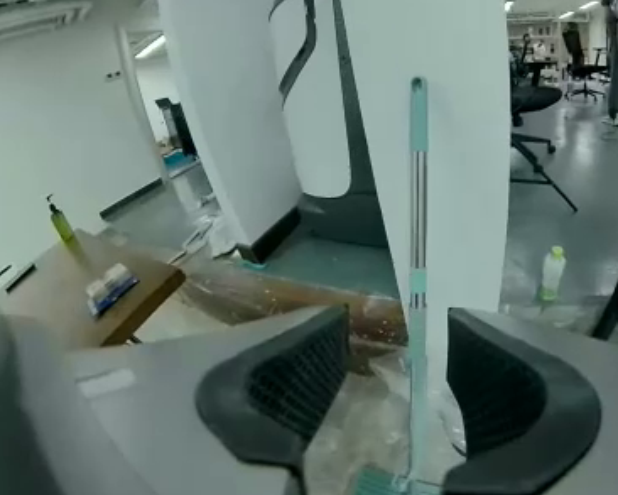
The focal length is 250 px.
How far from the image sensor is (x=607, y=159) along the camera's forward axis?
820 millimetres

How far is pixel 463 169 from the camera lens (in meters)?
0.288

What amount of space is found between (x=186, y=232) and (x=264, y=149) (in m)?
1.016

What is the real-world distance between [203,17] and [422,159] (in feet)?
3.417

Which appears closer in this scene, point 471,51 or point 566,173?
point 471,51

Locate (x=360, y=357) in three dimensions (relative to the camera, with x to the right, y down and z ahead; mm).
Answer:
(147, 355, 817)

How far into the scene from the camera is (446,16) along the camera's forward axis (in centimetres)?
17.9

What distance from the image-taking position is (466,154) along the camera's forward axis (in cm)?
27.3

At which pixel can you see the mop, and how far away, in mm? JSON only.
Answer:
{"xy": [417, 235], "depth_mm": 316}

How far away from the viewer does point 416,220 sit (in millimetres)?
310

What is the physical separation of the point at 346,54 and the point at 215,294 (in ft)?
3.547

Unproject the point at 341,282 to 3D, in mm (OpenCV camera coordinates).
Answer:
(119, 135, 984)

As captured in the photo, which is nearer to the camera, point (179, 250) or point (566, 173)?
point (566, 173)

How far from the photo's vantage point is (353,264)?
1.035m

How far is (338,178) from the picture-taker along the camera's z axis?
924 mm

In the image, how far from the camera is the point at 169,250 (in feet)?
5.504

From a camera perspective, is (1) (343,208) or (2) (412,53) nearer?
(2) (412,53)

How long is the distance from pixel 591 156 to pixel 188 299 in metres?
2.631
